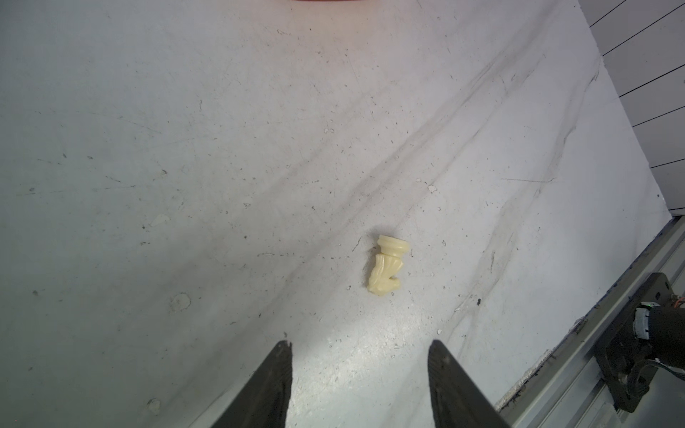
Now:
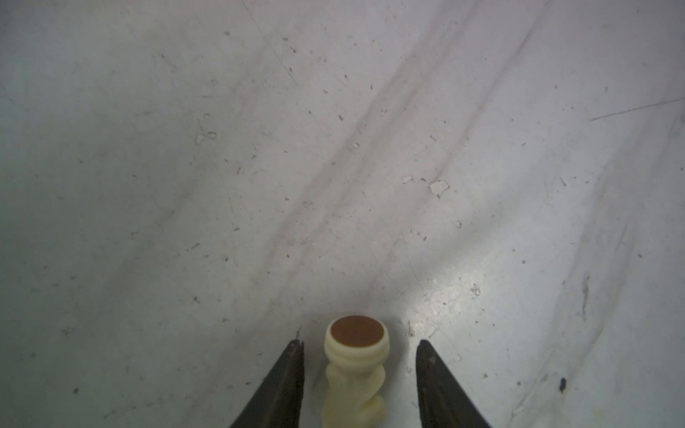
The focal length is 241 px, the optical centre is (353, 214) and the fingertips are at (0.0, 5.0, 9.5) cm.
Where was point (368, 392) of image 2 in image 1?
[395, 268]
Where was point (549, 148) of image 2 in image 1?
[482, 186]
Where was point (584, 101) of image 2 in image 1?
[499, 169]
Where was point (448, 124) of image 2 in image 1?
[439, 160]
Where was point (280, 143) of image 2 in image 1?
[363, 144]
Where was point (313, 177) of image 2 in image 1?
[376, 165]
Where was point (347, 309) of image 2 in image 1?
[384, 234]
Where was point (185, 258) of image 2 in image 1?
[311, 186]
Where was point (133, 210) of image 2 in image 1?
[290, 154]
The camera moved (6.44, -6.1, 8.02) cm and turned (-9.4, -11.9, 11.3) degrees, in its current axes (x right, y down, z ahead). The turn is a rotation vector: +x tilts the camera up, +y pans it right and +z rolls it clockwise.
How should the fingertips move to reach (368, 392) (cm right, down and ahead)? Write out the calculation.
Match in image 1: (395, 268)
Lens distortion: small
With the camera's turn undone = (395, 268) rotated by (9.4, 11.9, -11.3) degrees = (454, 215)
Parallax in y = 215 - 392 = -177 px
Pixels from centre = 215 - 214 = 1 px
Depth = (focal length * move down - pixels from centre * move ahead) / parallax = (241 * (-6.1) - 1 * 8.02) / (-177) = (-1470.1 - 8.02) / (-177) = -1478.12 / (-177) = 8.4 cm
Right of the camera ~ 0.5 cm
Down from the camera ~ 5.8 cm
Offset = (right, down, depth) - fingertips = (0.5, 5.8, 8.4) - (0.0, 5.0, 9.5) = (0.5, 0.8, -1.1) cm
Would closing now pinch that exact spot? yes
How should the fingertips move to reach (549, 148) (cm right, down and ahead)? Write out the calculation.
Match in image 1: (482, 186)
Lens distortion: small
With the camera's turn undone = (482, 186) rotated by (9.4, 11.9, -11.3) degrees = (549, 101)
Parallax in y = 101 - 148 = -47 px
Pixels from centre = 101 - 214 = -113 px
Depth = (focal length * move down - pixels from centre * move ahead) / parallax = (241 * (-6.1) - (-113) * 8.02) / (-47) = (-1470.1 - (-906.26)) / (-47) = -563.84 / (-47) = 12.0 cm
Right of the camera ~ 9.7 cm
Down from the camera ~ -3.1 cm
Offset = (right, down, depth) - fingertips = (9.7, -3.1, 12.0) - (0.0, 5.0, 9.5) = (9.7, -8.1, 2.5) cm
Would closing now pinch that exact spot? no
